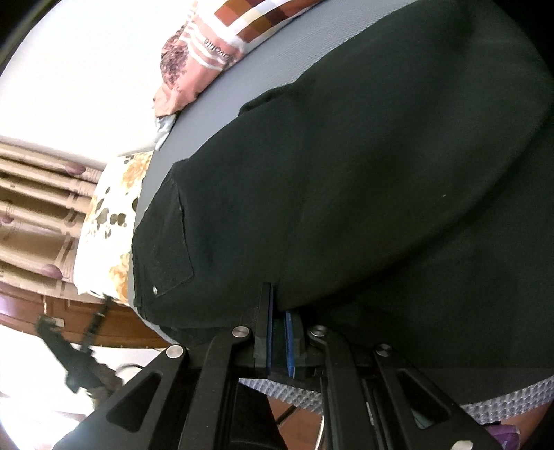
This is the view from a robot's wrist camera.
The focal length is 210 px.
I need to know: is the surface at (202, 247) nearer the camera than the surface at (250, 355) is?
Answer:
No.
Compute the norm of the vector from the surface at (202, 247) to the surface at (360, 353).
Answer:
~14.7cm
I want to know how far the surface at (220, 362) is from the camera.
Answer:
About 6.2cm.
what's the gap in depth from the surface at (196, 365) to the surface at (255, 140)
Answer:
Looks like 9.3cm.
Determine whether the surface at (360, 353) is positioned at a distance of less than 5cm from the camera.
Answer:
No.
The surface at (242, 369) is how far from the camera?
Answer:
6.5cm or so.
Report the point-to-point distance between the surface at (250, 355) and the surface at (196, 365).
Answer:
Roughly 2.1cm in a straight line.
